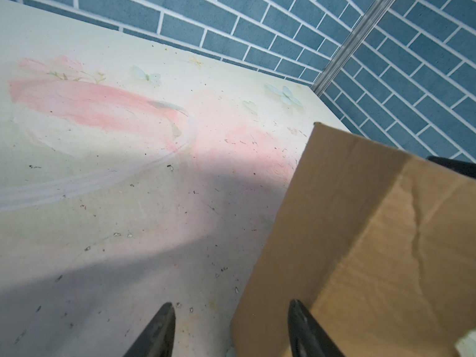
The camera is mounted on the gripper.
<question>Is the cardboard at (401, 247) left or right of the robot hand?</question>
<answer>right</answer>
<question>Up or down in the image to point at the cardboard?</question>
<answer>up</answer>
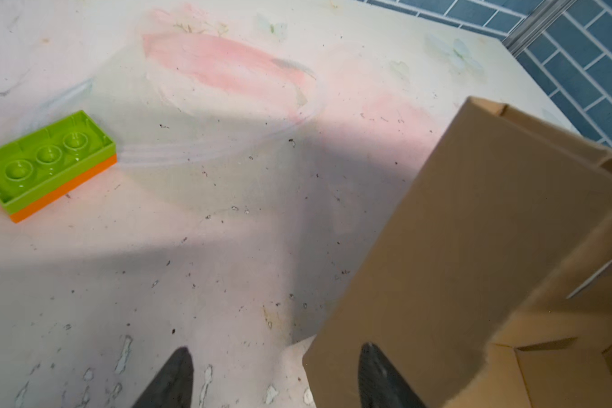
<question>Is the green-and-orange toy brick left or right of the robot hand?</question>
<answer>left</answer>
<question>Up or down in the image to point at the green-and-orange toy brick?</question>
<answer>up</answer>
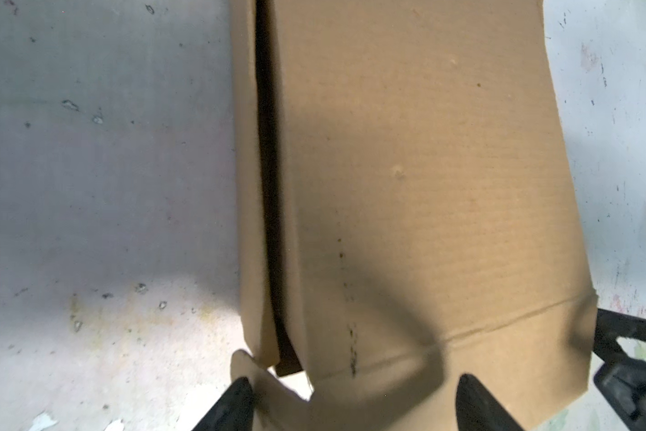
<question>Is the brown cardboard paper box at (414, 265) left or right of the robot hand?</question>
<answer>right</answer>
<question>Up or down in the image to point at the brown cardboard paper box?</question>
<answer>up</answer>
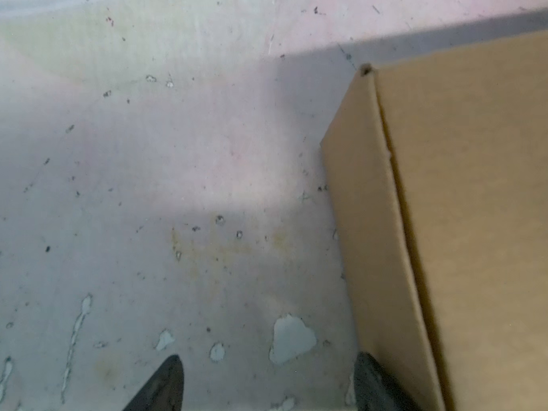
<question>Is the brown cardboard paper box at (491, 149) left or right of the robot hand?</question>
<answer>right</answer>
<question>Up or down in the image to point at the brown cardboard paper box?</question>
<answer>up</answer>
